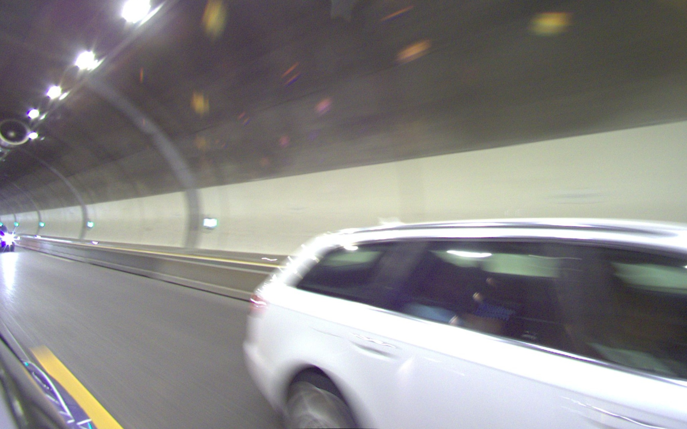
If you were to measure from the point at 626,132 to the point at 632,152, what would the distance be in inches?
16.4

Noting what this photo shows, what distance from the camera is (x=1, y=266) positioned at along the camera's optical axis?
12377mm

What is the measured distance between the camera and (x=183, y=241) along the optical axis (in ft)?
62.6

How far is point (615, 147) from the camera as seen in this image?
23.4 feet

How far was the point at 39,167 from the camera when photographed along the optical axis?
1242 inches

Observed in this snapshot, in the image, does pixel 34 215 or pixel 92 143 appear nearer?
pixel 92 143

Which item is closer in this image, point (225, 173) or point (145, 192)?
point (225, 173)

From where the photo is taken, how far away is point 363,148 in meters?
10.9

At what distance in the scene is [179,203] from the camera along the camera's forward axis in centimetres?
1972

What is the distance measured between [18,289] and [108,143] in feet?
50.0

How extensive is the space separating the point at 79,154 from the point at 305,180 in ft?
66.2

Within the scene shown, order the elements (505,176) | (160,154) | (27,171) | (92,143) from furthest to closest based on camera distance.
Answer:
(27,171), (92,143), (160,154), (505,176)

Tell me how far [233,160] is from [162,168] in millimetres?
6547

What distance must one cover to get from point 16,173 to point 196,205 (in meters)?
32.5

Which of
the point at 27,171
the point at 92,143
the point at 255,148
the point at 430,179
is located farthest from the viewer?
the point at 27,171

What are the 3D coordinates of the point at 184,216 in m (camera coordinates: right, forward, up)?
(-8.40, 19.48, -0.14)

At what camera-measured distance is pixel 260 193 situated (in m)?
14.9

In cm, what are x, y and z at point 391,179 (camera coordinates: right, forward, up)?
(159, 1063, 99)

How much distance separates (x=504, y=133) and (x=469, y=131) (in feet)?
2.66

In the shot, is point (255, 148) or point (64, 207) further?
point (64, 207)

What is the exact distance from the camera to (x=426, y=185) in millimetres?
9935

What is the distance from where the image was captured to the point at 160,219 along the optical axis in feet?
70.6

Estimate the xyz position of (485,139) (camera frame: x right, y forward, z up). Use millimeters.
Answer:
(3572, 8656, 1732)
